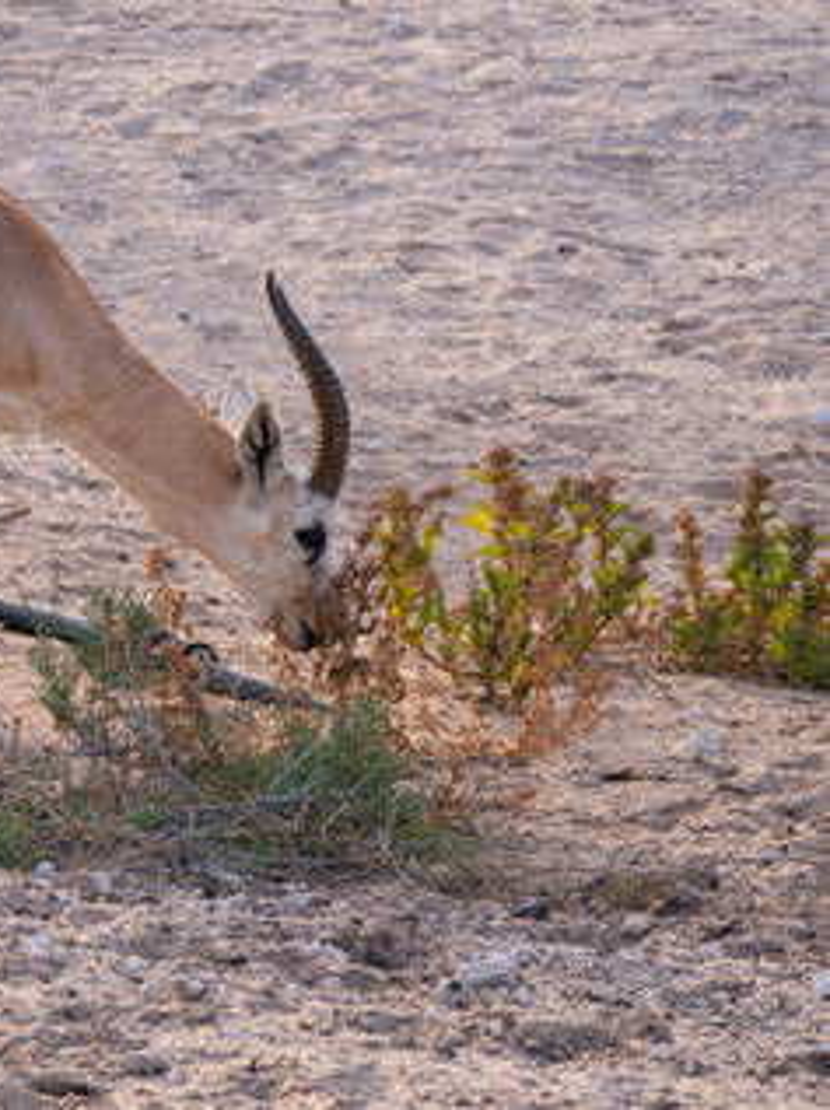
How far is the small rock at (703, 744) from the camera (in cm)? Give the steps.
Opposite edges: (672, 747), (728, 749)
Actual size ≈ 18.4 cm
Apparent size = √((728 - 672)² + (749 - 747)²) = 56 px
Focal length ≈ 3880 px
Depth = focal length · actual size / apparent size = 3880 · 18.4 / 56 = 1274.9 cm
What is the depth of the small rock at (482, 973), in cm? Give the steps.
Opposite edges: (453, 982), (518, 963)
Actual size ≈ 16.5 cm
Apparent size = √((518 - 453)² + (982 - 963)²) = 68 px
Depth = focal length · actual size / apparent size = 3880 · 16.5 / 68 = 941.5 cm
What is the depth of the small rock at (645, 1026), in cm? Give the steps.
Opposite edges: (611, 1034), (672, 1033)
Actual size ≈ 14.3 cm
Apparent size = √((672 - 611)² + (1034 - 1033)²) = 61 px
Depth = focal length · actual size / apparent size = 3880 · 14.3 / 61 = 909.6 cm
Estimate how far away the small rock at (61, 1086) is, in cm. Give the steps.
Opposite edges: (29, 1086), (98, 1086)
Actual size ≈ 14.7 cm
Apparent size = 98 - 29 = 69 px
Depth = focal length · actual size / apparent size = 3880 · 14.7 / 69 = 826.6 cm
